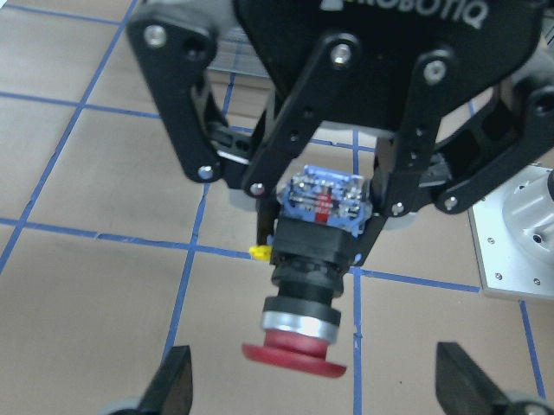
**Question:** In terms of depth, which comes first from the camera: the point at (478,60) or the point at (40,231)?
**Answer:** The point at (478,60)

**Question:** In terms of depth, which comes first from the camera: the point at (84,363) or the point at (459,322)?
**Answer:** The point at (84,363)

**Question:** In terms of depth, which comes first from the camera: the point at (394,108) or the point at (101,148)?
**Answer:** The point at (394,108)

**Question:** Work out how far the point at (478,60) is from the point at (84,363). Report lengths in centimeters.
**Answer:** 51.2 cm

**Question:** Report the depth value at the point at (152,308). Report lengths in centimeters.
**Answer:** 51.3 cm

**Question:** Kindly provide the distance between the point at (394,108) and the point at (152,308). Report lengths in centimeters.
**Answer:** 46.0 cm

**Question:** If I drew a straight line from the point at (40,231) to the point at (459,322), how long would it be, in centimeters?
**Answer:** 59.2 cm

